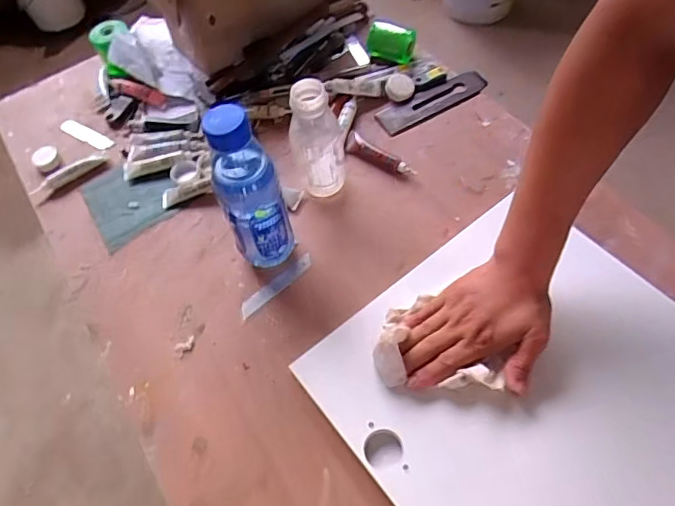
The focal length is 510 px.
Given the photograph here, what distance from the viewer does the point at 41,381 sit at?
1281 mm

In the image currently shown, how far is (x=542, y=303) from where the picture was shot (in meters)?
0.46

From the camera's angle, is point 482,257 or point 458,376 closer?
point 458,376

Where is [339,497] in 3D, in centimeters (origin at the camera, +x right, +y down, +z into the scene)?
(0.2, 21.7, 44.9)

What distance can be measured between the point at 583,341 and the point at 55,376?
50.51 inches

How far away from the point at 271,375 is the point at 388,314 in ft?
0.44

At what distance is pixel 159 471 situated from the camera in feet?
1.54

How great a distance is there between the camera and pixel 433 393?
46.7 cm

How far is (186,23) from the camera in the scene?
720mm

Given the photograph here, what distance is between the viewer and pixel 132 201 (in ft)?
2.14

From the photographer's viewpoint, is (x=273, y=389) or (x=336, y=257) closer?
(x=273, y=389)

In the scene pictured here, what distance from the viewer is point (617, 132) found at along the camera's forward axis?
1.352ft

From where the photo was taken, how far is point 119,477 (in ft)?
3.90

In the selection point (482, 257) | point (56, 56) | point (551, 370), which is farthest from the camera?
point (56, 56)

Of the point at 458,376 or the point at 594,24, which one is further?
the point at 458,376

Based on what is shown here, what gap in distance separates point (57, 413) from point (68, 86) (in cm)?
83.4

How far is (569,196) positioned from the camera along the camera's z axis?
440 mm

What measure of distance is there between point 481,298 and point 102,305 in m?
0.41

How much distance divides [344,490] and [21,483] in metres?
1.06

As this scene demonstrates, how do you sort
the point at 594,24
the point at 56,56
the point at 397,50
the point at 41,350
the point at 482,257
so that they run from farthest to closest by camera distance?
the point at 56,56, the point at 41,350, the point at 397,50, the point at 482,257, the point at 594,24

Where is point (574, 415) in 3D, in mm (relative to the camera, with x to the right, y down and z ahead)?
(213, 146, 454)

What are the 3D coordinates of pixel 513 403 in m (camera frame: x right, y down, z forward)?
(0.161, 0.138, 0.462)

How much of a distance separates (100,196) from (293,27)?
0.41 m
